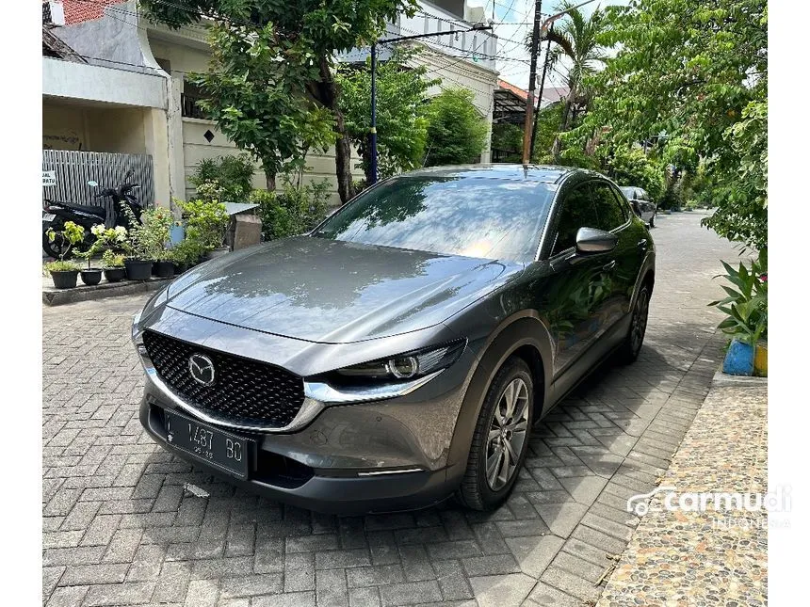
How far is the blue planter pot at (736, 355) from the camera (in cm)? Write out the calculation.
Endpoints: (738, 339), (738, 375)
Physical span ≈ 27.9 cm
Span in pixels = 375 - 339 = 36 px
Focal length ≈ 610 px
Distance = focal length * physical span / span in pixels = 610 * 27.9 / 36 = 472.8 cm
